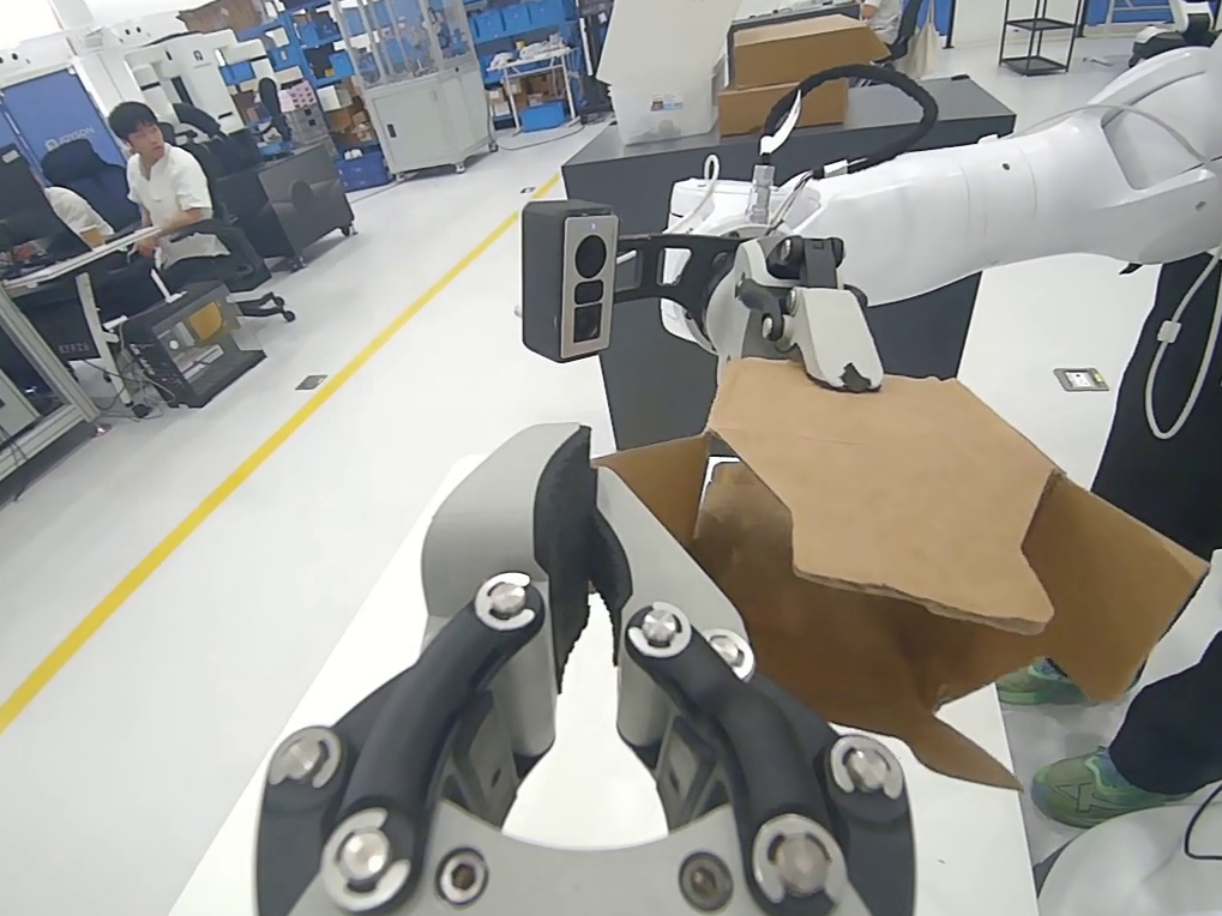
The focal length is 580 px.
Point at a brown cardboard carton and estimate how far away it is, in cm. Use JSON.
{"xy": [786, 50], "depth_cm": 89.6}
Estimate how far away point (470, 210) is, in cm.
427.2
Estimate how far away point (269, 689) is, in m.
1.364
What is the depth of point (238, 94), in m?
3.888
